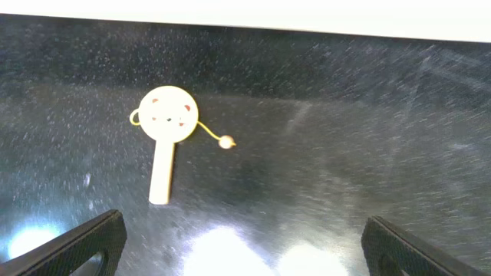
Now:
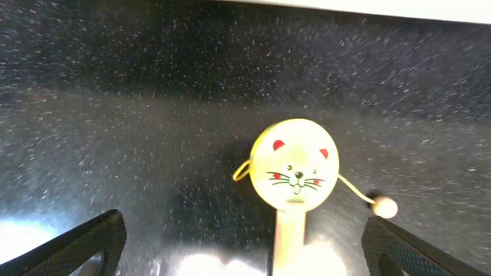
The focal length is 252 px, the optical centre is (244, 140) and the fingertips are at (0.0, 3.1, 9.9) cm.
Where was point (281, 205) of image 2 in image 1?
[157, 138]
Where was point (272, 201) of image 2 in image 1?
[152, 135]
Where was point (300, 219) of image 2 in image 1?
[170, 147]
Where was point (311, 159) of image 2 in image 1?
[177, 110]
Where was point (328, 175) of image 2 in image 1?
[190, 121]
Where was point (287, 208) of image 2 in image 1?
[161, 139]
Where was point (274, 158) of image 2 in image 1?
[152, 108]
